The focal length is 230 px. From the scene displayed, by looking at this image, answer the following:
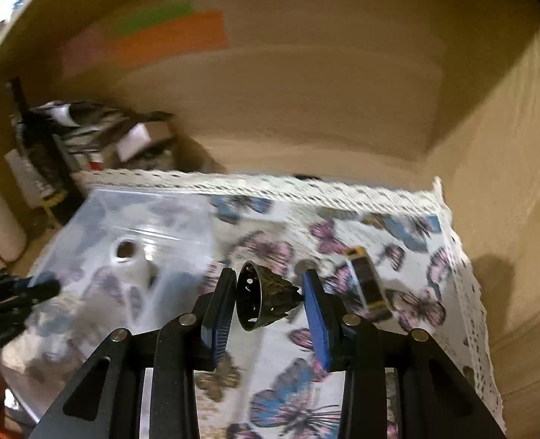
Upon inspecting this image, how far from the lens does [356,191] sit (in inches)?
11.61

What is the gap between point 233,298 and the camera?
0.10 m

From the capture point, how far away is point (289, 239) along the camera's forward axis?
10.53 inches

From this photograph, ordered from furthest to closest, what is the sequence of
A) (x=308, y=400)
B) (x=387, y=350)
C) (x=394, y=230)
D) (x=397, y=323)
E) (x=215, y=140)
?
(x=215, y=140)
(x=394, y=230)
(x=397, y=323)
(x=308, y=400)
(x=387, y=350)

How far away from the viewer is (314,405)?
0.14 meters

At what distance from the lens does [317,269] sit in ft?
0.78

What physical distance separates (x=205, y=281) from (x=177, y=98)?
29.1 cm

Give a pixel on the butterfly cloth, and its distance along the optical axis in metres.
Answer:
[296,402], 0.143 metres

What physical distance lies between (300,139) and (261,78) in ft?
0.37

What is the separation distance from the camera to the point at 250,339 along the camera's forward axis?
18.7cm

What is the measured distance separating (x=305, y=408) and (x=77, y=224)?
40.6 cm

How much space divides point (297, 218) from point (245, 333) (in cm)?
15.2

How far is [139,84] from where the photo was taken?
0.30m

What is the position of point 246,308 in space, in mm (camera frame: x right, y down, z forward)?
(-12, 45, 109)

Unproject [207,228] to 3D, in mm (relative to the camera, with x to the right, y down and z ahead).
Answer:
(-77, 11, 278)

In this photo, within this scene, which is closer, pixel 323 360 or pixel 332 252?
pixel 323 360

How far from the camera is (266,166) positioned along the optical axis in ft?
1.27

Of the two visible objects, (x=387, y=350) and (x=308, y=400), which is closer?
(x=387, y=350)
